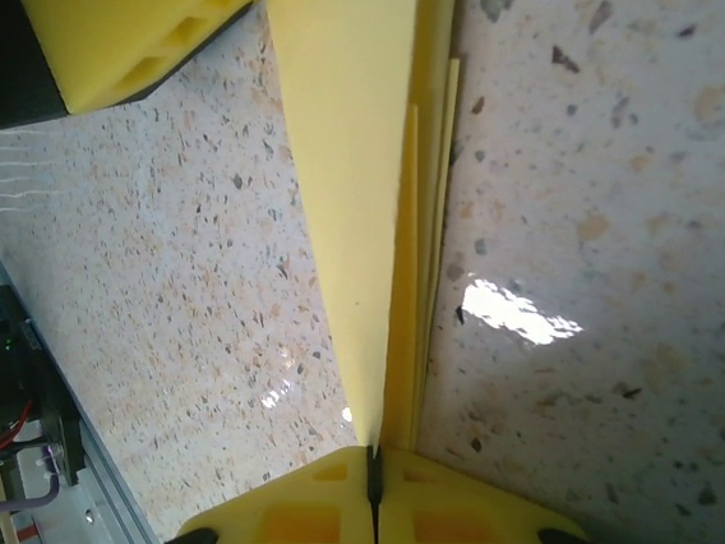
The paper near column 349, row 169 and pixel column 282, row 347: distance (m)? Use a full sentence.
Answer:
The distance separating the paper near column 349, row 169 and pixel column 282, row 347 is roughly 0.050 m.
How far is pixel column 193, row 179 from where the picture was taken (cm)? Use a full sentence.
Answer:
The distance from the camera to pixel column 193, row 179 is 13.3 cm.
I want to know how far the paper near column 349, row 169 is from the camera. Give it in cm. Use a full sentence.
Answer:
The range from the camera to the paper near column 349, row 169 is 8.2 cm.
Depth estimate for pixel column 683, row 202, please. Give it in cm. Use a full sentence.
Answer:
From the viewpoint of this photo, pixel column 683, row 202 is 5.1 cm away.
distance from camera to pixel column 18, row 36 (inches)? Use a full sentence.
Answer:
Pixel column 18, row 36 has a depth from the camera of 3.3 in.
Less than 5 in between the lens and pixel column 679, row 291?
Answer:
Yep
